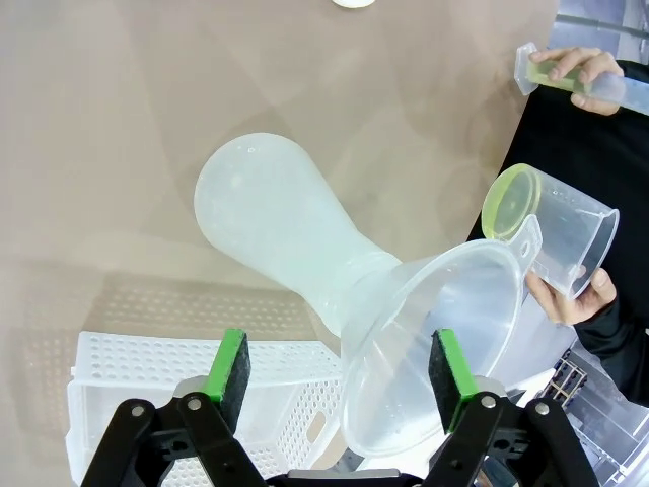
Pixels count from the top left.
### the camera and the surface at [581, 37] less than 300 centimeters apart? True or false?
True

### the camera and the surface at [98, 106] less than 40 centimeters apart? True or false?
True

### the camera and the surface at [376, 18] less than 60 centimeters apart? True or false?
True

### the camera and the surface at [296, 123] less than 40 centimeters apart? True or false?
True

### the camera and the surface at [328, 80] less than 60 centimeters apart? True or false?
True

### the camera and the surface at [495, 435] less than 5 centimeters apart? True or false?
False

